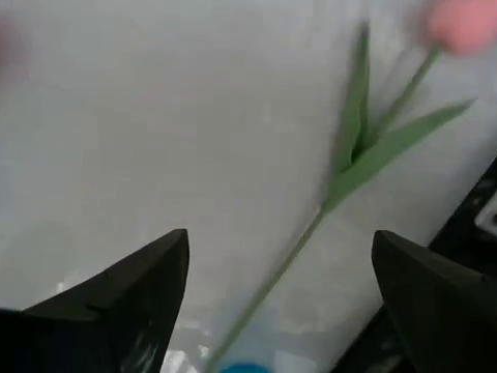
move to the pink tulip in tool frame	10 centimeters to the right; 7 centimeters up; 9 centimeters forward.
